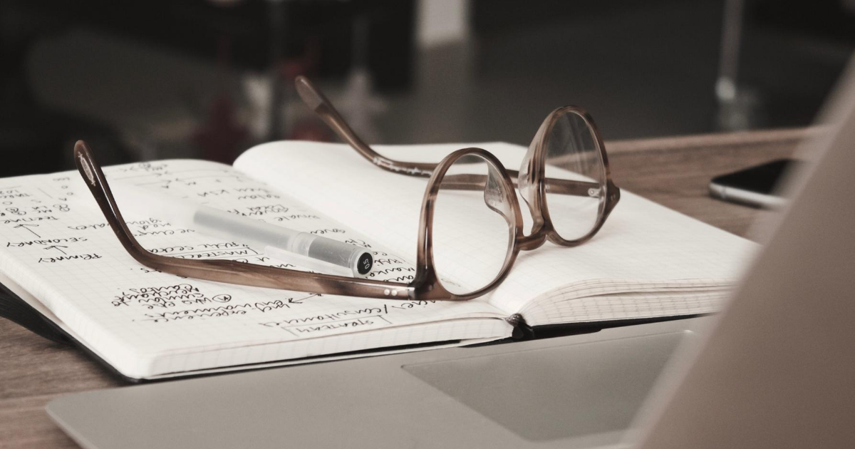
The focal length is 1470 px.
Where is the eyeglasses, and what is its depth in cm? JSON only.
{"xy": [446, 214], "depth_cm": 48.3}
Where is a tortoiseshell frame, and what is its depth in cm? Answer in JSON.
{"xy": [425, 226], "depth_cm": 42.2}
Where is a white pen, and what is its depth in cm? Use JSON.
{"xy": [249, 232], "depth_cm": 46.4}
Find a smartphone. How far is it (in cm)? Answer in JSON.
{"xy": [753, 184], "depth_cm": 58.4}
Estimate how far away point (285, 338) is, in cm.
39.3
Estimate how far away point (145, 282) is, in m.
0.426
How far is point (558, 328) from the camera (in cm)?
43.2
